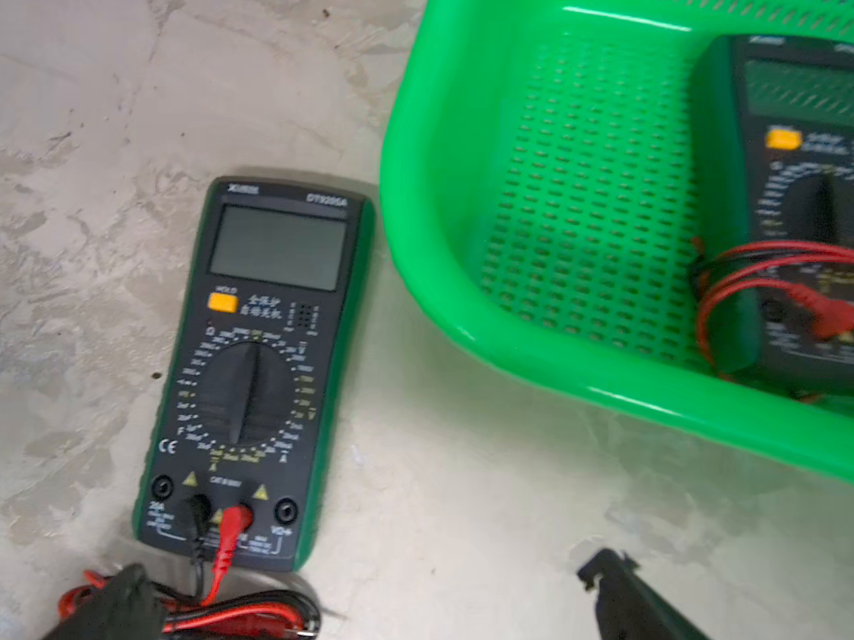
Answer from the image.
From the tips of the fingers, how far is it to the dark green multimeter @ <252, 377>?
[a] 20.9 centimeters
[b] 13.1 centimeters
b
From the tips of the fingers, how far is it to the basket @ <433, 263>?
[a] 25.8 centimeters
[b] 12.6 centimeters
[c] 8.8 centimeters
[d] 18.1 centimeters
c
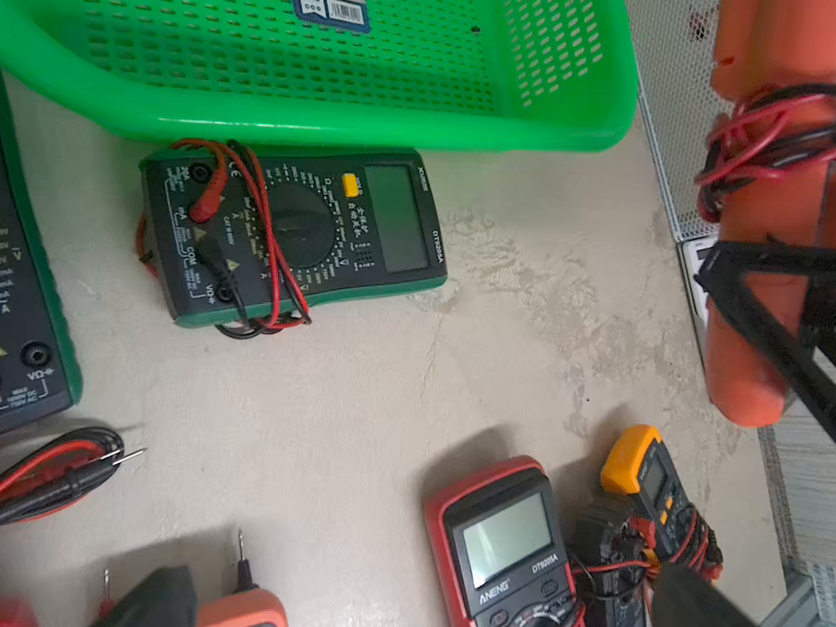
From the tips of the fingers, how far is it to the orange multimeter @ <783, 82>?
[a] 4.9 centimeters
[b] 44.0 centimeters
[c] 10.2 centimeters
[d] 21.2 centimeters
d
From the tips of the fingers, how far is it to the small green multimeter @ <291, 241>?
[a] 19.6 centimeters
[b] 9.5 centimeters
a
